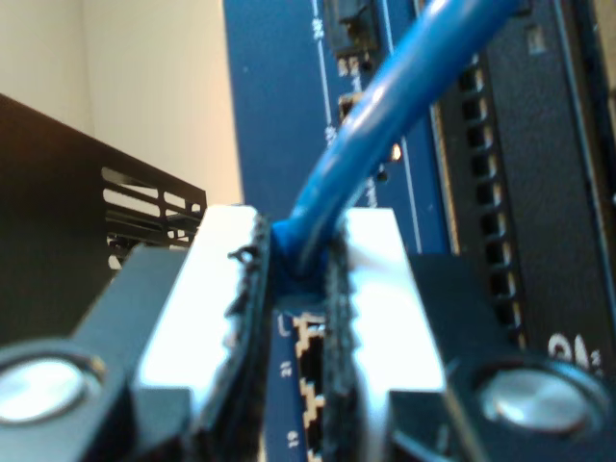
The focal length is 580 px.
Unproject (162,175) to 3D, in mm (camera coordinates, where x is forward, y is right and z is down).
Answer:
(481, -125, -44)

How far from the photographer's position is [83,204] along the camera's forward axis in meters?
0.35

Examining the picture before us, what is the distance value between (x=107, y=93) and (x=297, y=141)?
269.9cm

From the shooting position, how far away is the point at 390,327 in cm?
7.1

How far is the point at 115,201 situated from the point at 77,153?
47 mm

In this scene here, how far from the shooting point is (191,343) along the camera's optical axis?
69 millimetres

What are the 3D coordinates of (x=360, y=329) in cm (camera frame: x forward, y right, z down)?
(7.1, 0.5, 1.2)

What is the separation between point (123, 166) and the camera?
414 millimetres

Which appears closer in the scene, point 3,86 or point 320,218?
point 320,218

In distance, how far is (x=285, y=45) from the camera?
0.441 ft

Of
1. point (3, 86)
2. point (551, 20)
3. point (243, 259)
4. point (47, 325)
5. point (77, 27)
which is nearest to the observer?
point (243, 259)

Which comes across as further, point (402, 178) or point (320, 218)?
point (402, 178)

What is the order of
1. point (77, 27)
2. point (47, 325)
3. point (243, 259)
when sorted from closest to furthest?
point (243, 259), point (47, 325), point (77, 27)

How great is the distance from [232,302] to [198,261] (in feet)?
0.04

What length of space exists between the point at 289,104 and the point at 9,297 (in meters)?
0.21

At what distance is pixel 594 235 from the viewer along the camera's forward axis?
0.353 ft

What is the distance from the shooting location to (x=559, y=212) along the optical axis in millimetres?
109

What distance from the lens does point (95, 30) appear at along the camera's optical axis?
294.3 centimetres

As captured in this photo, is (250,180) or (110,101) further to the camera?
(110,101)

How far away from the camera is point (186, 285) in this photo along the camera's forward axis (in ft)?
0.26

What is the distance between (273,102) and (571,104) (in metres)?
0.06

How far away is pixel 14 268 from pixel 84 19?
10.327ft

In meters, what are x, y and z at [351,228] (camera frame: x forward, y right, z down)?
(0.096, 0.006, 0.000)
